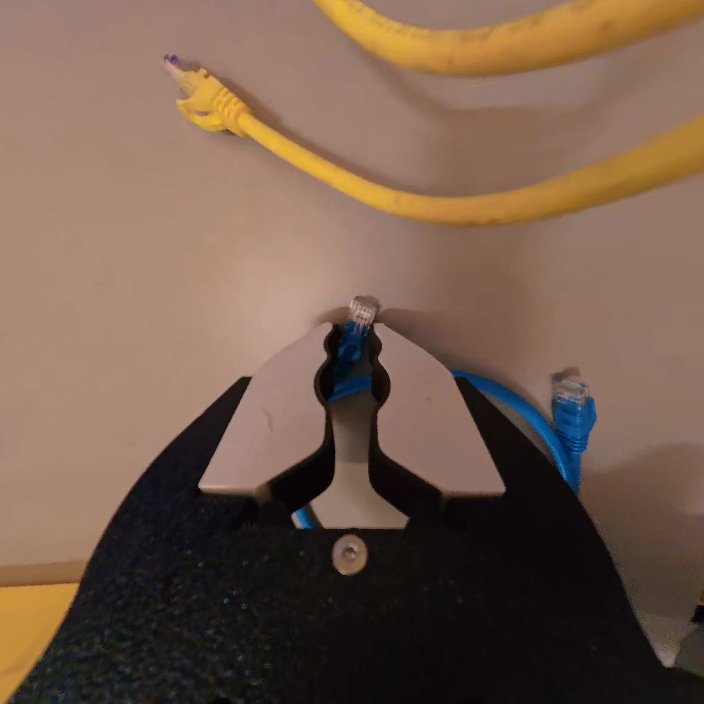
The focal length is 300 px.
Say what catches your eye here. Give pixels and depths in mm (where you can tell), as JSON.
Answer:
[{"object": "blue ethernet cord", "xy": [348, 352]}, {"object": "grey table", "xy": [114, 304], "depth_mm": 149}]

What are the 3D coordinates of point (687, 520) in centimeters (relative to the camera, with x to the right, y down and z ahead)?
(19.0, 9.5, 16.7)

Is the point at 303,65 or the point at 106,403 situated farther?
the point at 106,403

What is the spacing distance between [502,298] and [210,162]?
0.143 meters

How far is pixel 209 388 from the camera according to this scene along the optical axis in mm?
161

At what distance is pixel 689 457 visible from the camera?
0.510ft

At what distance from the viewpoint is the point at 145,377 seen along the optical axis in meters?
0.161

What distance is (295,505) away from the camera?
0.071 meters

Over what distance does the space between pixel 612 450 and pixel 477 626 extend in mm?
168

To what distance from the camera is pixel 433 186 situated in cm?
12.5

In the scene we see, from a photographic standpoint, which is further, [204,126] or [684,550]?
[684,550]

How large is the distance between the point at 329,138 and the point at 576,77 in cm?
9.6

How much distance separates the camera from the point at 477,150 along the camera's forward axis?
0.394 ft

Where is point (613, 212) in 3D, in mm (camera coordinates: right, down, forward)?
(110, -59, 124)

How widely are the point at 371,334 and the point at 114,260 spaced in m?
0.129

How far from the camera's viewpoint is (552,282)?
134 millimetres

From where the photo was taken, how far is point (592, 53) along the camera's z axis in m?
0.071

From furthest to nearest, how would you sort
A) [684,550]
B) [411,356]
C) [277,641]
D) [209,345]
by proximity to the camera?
[684,550], [209,345], [411,356], [277,641]
